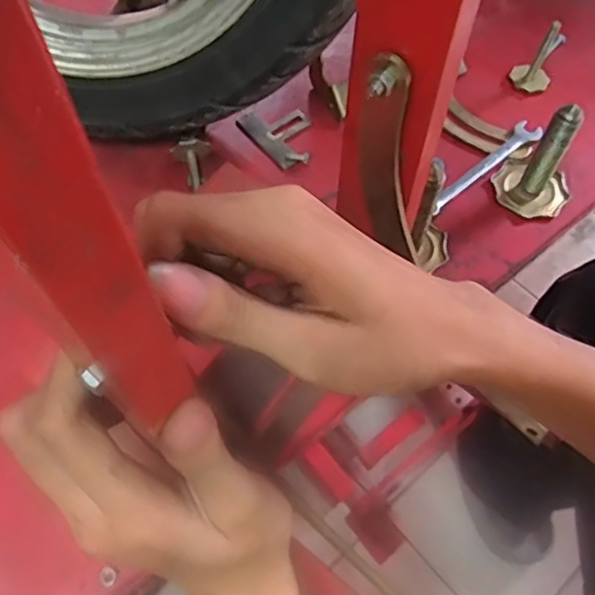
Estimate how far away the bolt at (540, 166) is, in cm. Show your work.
Opposite edges: (495, 200), (583, 112)
Actual size across the view: about 9.0 cm
Apparent size = sqrt((583 - 495)^2 + (200 - 112)^2) = 124 px
Focal length: about 620 px
Distance = focal length * actual size / apparent size = 620 * 9.0 / 124 = 45.0 cm
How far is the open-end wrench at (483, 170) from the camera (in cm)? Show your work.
Opposite edges: (431, 210), (542, 129)
Actual size across the view: about 10.9 cm
Apparent size = sqrt((542 - 431)^2 + (210 - 129)^2) = 137 px
Distance = focal length * actual size / apparent size = 620 * 10.9 / 137 = 49.3 cm
